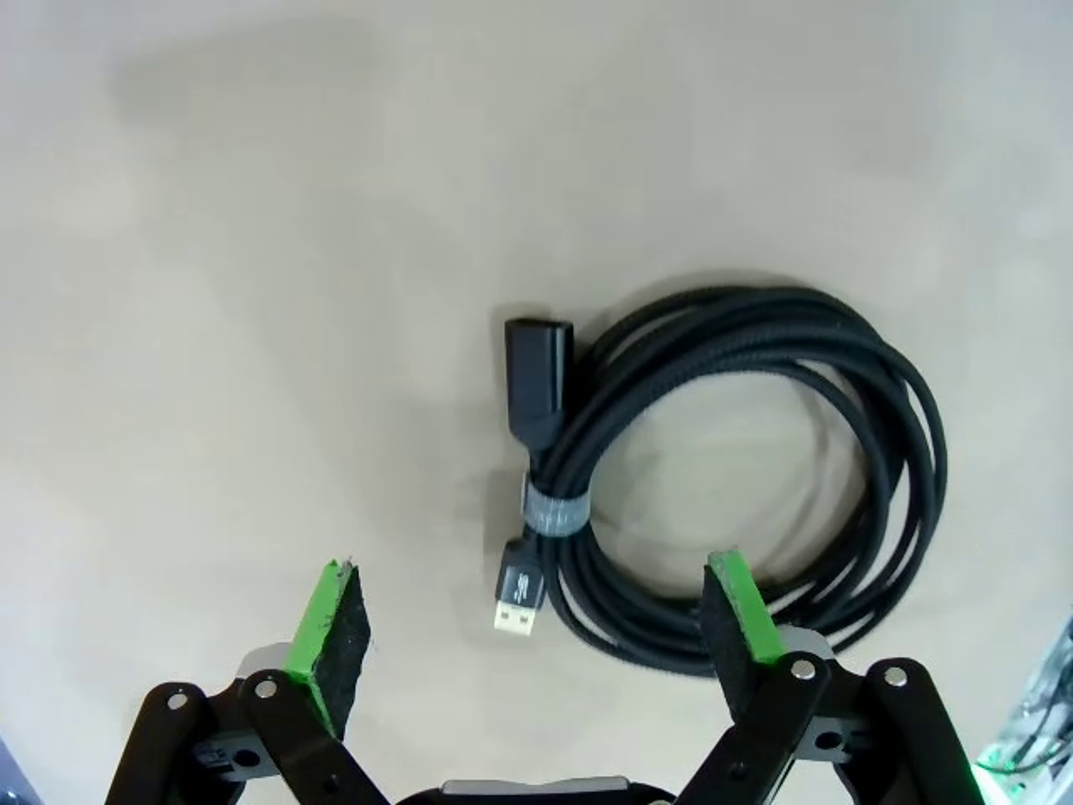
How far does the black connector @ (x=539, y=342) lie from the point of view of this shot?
5.8 in
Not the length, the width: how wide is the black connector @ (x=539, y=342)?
0.6 in
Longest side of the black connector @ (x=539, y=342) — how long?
1.3 in
